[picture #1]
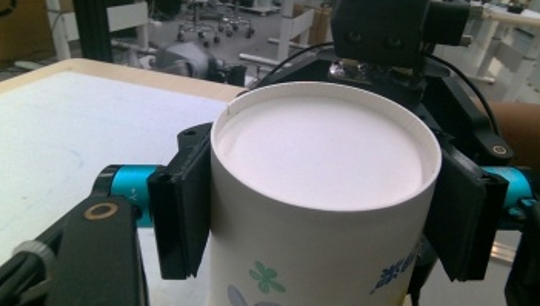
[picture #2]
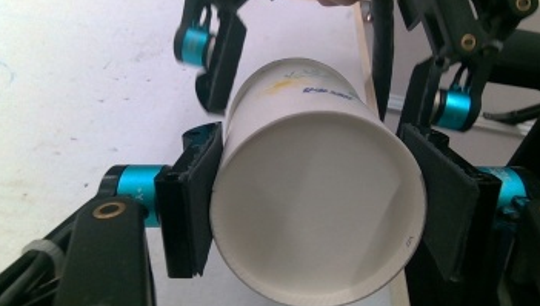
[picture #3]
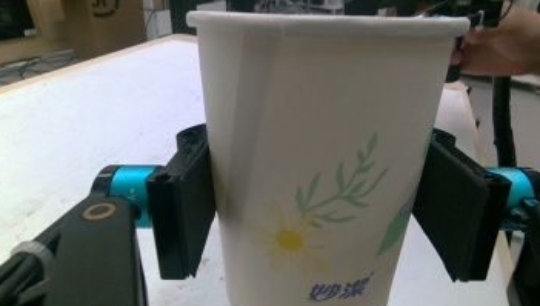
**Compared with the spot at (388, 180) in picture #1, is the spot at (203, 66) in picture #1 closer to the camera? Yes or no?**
no

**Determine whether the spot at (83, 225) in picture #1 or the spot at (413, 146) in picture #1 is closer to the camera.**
spot at (83, 225) in picture #1

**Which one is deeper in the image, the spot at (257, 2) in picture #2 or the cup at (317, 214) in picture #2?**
spot at (257, 2) in picture #2

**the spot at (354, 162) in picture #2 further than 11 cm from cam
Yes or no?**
no

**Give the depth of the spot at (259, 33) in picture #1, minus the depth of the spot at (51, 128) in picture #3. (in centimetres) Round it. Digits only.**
340

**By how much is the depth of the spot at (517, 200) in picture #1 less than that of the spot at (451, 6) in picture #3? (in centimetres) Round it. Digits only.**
17

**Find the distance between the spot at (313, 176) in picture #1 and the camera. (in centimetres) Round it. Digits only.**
8

